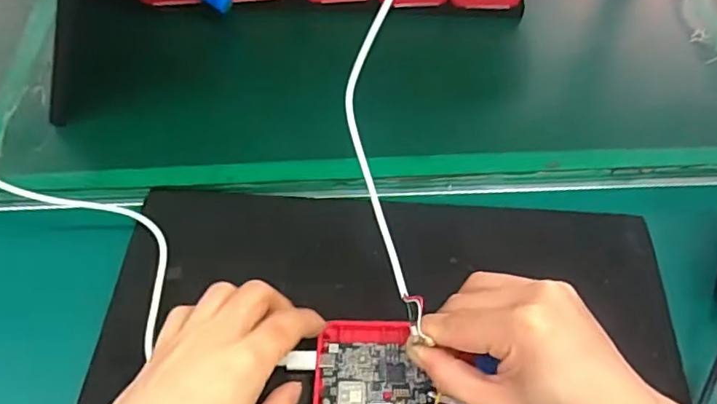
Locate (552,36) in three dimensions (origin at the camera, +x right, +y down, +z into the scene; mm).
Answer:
(270, -230, 772)

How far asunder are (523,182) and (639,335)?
0.13m

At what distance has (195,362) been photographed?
0.811 ft

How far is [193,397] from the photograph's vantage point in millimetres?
235

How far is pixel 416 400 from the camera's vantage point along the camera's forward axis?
306 millimetres

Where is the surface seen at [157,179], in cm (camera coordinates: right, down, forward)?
(-13.8, -1.5, 39.8)

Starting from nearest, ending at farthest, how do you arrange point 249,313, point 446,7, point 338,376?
point 249,313 < point 338,376 < point 446,7

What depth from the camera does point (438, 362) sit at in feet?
0.89

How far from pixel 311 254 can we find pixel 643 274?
0.22 metres

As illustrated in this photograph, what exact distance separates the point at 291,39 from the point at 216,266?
24.4cm

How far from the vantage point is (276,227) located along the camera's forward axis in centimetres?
38.7

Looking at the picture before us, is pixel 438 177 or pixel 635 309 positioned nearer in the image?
pixel 635 309

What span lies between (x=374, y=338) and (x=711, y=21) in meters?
0.43

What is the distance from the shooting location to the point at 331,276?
0.36 m

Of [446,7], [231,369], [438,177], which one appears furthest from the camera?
[446,7]

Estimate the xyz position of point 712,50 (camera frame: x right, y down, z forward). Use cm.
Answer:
(30.9, -13.2, 47.6)

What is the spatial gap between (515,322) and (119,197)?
280 mm

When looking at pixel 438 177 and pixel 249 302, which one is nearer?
pixel 249 302

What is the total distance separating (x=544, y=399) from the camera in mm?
236

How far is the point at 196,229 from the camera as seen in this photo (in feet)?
1.24

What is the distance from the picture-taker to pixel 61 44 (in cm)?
36.7

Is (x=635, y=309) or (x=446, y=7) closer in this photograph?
(x=635, y=309)
